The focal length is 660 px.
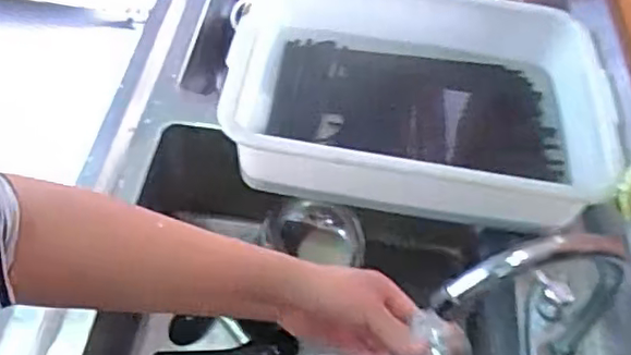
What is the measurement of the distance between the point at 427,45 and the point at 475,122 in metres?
0.119

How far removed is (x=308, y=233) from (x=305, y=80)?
0.678 feet

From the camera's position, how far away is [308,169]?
644 mm

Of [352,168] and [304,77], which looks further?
[304,77]

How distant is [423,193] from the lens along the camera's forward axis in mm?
661

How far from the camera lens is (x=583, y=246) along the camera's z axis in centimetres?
44.3

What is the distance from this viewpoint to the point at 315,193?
2.276 feet

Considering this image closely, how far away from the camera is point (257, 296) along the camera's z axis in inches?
19.27

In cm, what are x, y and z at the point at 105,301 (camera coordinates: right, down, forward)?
(-14.0, 8.2, 45.0)

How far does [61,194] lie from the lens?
42.4 cm

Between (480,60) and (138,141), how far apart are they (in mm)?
433

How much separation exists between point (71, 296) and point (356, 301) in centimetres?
20.3

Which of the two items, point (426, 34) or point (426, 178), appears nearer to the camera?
point (426, 178)

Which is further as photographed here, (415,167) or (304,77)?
(304,77)

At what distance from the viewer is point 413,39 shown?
83.5cm

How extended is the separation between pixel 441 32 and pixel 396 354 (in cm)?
45.3

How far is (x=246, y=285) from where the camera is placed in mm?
481

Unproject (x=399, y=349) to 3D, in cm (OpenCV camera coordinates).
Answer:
(6.5, 13.1, 51.4)

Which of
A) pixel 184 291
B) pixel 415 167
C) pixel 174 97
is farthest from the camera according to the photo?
pixel 174 97

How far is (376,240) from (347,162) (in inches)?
9.84

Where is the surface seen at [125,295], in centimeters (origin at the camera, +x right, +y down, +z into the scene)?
(-12.7, 7.9, 45.2)

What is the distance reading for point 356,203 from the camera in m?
0.697

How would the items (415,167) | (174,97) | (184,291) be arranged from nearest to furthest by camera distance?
(184,291), (415,167), (174,97)
